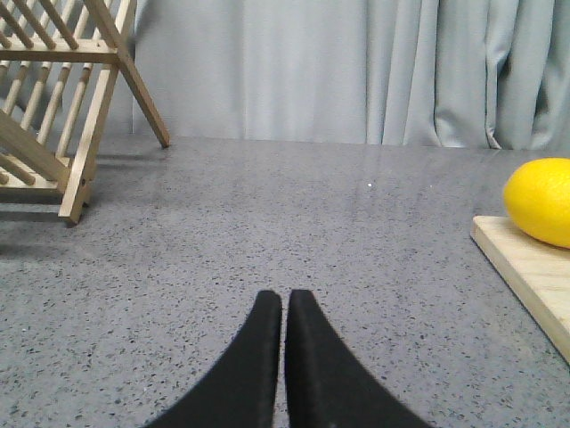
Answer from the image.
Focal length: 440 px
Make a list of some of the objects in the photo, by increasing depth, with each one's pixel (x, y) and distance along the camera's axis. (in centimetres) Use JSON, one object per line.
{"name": "wooden cutting board", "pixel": [538, 273], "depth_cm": 29.7}
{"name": "yellow object", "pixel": [536, 196], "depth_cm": 32.0}
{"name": "wooden dish rack", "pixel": [44, 43], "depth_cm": 44.5}
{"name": "white curtain", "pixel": [479, 73], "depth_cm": 63.7}

